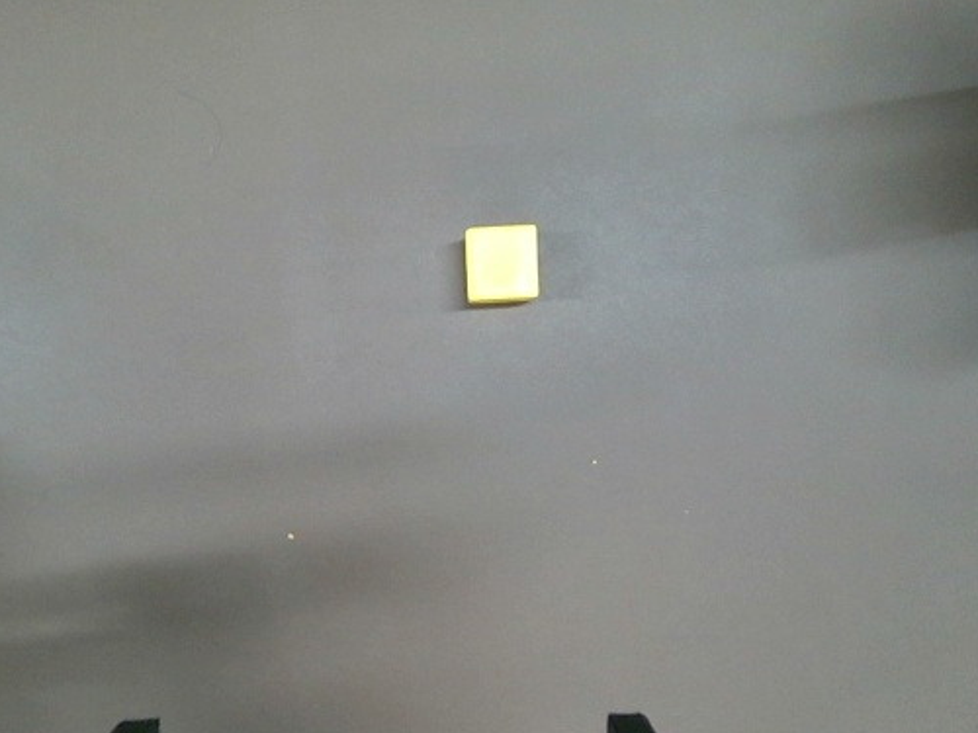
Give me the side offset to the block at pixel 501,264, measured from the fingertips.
right by 5.9 cm
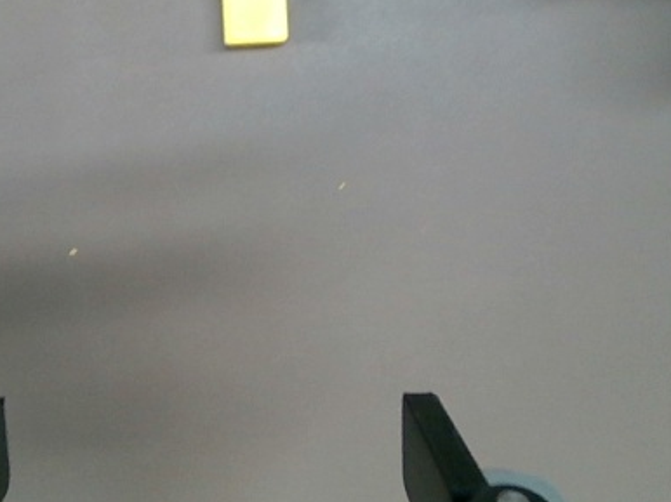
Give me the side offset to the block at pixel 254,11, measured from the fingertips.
right by 1.8 cm
